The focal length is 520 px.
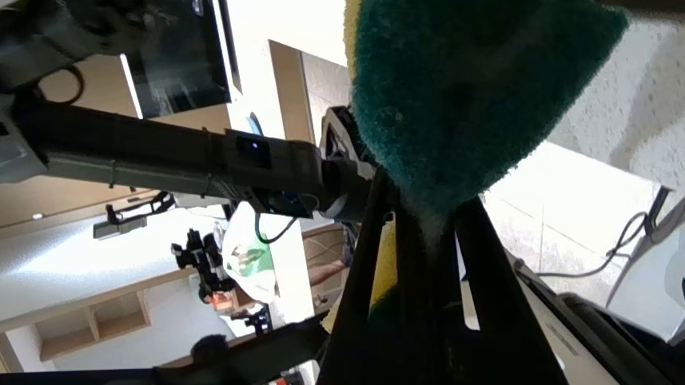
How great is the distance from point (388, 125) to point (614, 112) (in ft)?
0.997

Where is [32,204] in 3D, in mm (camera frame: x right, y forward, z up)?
(-1938, 3325, -78)

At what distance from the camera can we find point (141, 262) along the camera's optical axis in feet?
11.112

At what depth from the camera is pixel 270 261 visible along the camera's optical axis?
1825 mm

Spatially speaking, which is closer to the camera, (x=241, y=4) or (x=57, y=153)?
(x=57, y=153)

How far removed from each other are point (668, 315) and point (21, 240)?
3.529 meters

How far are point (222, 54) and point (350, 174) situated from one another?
94.3cm

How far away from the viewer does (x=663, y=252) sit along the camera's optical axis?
1.032 meters

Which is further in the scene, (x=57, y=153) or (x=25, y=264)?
(x=25, y=264)

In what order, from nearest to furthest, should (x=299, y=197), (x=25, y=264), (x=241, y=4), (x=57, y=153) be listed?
1. (x=57, y=153)
2. (x=299, y=197)
3. (x=241, y=4)
4. (x=25, y=264)

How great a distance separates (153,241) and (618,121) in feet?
11.048

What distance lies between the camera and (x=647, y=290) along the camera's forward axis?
3.565ft

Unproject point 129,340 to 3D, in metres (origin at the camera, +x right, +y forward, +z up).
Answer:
(-2.032, 5.045, -1.424)

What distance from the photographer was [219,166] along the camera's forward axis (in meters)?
0.574

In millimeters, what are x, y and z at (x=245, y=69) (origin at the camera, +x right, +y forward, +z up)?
(-267, 1453, 342)

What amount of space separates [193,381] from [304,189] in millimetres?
314

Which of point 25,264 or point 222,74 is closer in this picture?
point 222,74

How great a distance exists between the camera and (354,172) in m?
0.682

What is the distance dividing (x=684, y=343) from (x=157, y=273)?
3.185 m

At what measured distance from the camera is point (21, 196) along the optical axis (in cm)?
330.6

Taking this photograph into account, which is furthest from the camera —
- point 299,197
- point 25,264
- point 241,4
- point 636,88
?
point 25,264

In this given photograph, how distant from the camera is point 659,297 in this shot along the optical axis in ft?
3.478

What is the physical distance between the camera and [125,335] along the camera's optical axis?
508.7 centimetres
